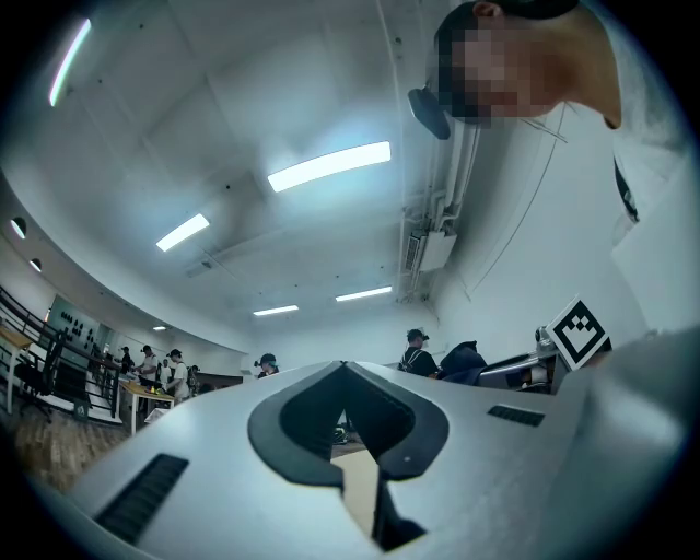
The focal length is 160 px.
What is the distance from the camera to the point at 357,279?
13.161 feet

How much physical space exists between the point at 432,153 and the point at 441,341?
429.4 centimetres

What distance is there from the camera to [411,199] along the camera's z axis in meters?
2.341

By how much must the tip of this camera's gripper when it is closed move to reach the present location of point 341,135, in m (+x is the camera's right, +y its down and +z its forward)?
(-0.083, -1.905, 1.596)

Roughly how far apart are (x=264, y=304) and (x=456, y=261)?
496.9 cm

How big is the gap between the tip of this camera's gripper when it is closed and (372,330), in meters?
4.619

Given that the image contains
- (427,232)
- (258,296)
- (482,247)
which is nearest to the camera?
(482,247)

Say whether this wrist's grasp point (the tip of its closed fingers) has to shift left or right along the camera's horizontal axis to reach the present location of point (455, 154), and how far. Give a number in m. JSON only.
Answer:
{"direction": "right", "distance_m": 1.077}

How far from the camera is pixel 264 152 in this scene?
1.727 m

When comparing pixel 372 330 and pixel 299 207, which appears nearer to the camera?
pixel 299 207

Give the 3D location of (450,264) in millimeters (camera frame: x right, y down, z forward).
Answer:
(2110, -320, 3072)

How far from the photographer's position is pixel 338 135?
5.586ft

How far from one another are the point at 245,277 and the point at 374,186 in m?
3.324

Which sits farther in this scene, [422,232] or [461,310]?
[461,310]

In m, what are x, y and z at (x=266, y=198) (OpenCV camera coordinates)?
(-1.265, -1.265, 2.262)

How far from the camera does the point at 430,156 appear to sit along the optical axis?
1702mm

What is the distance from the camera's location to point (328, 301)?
467.5 cm

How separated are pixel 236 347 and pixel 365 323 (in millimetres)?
3883

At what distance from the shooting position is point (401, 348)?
4.095 metres

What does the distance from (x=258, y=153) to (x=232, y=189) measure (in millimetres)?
715

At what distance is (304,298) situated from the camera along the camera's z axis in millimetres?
4408

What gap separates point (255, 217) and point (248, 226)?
26.1 cm

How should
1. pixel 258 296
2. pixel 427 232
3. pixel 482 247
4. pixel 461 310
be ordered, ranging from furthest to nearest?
pixel 258 296 → pixel 461 310 → pixel 427 232 → pixel 482 247

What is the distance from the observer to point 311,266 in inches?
136.88

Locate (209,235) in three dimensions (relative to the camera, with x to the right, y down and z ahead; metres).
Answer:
(-2.623, -0.836, 2.535)

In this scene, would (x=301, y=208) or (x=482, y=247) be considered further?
(x=301, y=208)

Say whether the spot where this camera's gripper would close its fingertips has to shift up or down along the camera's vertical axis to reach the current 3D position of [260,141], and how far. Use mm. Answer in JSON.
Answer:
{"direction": "up", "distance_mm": 1834}
